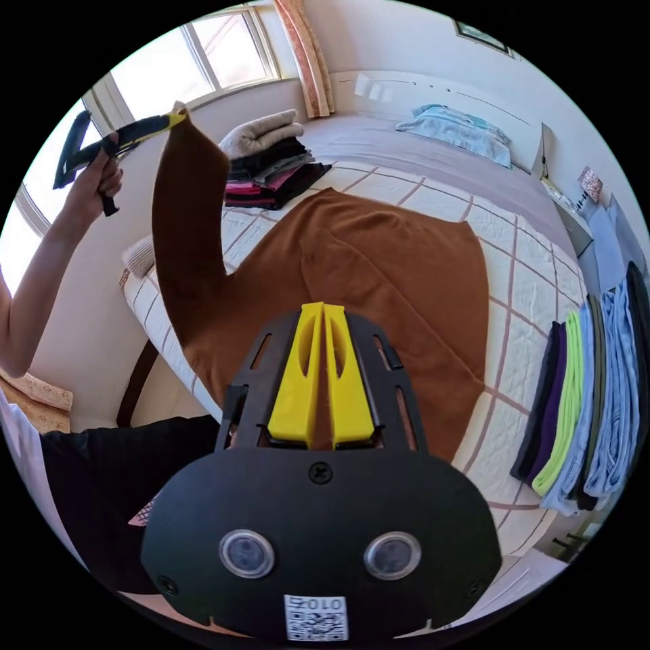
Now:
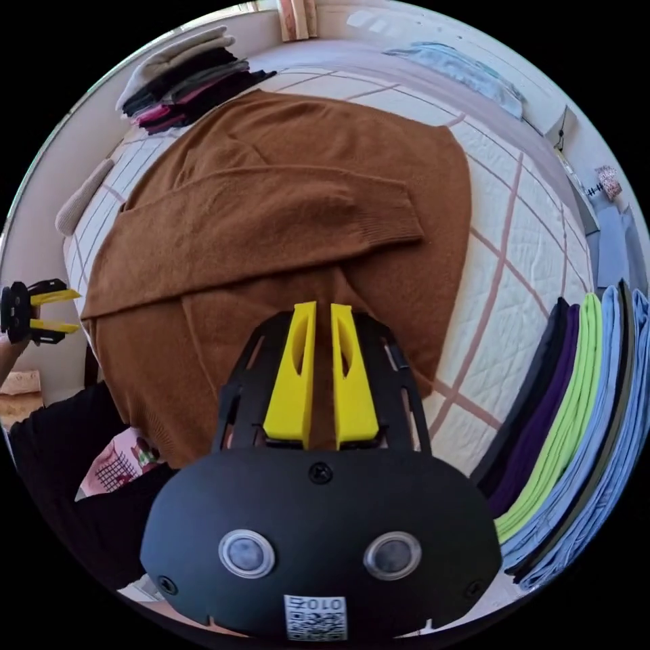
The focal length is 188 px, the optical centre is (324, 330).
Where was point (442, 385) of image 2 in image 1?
[489, 388]
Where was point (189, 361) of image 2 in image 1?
hidden
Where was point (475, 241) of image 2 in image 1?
[492, 303]
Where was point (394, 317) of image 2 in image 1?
[459, 352]
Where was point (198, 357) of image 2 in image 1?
hidden
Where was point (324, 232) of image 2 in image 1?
[419, 311]
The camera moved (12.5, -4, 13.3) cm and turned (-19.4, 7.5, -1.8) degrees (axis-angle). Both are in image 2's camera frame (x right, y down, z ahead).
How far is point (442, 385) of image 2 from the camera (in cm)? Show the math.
Match in image 1: (489, 388)
Lens distortion: too large to triangulate
Depth by eye ≈ 16.3 cm
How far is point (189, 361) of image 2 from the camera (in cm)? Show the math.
Match in image 1: hidden, so can't triangulate
Depth by eye ≈ 16.1 cm
